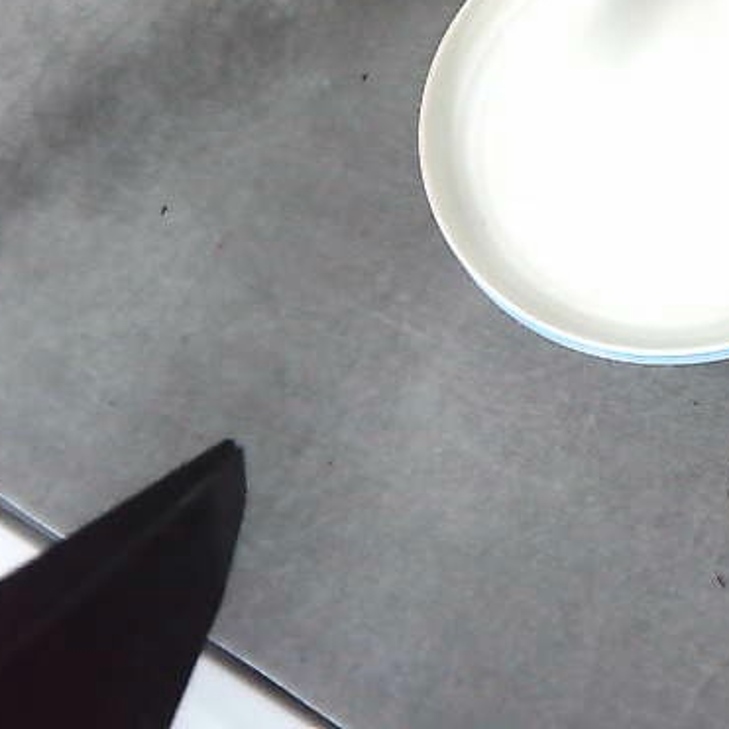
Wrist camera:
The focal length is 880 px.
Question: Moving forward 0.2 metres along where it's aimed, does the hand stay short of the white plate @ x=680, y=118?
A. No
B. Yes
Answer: B

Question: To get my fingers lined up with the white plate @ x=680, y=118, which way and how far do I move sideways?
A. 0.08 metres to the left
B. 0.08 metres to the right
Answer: B

